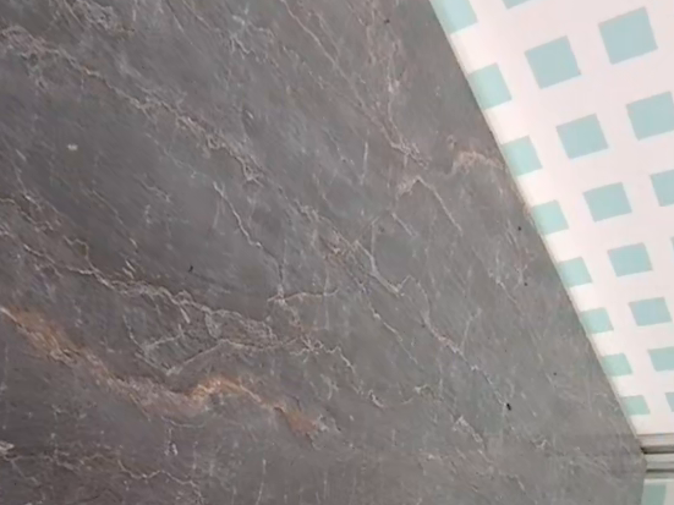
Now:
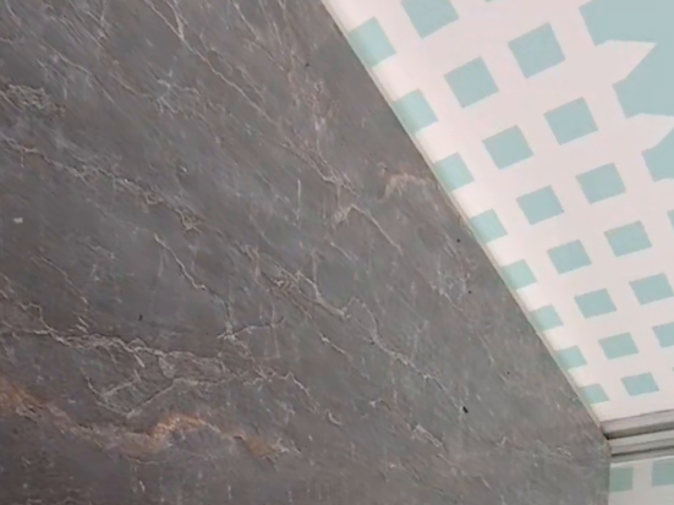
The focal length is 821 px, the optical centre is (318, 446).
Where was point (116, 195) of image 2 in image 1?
[178, 133]
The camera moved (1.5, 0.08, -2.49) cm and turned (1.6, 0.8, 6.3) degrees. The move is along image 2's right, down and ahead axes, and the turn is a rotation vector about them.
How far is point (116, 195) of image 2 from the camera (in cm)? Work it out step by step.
Match in image 1: (178, 133)
Lens distortion: small, but non-square pixels can throw off triangulation
Depth: about 36.3 cm
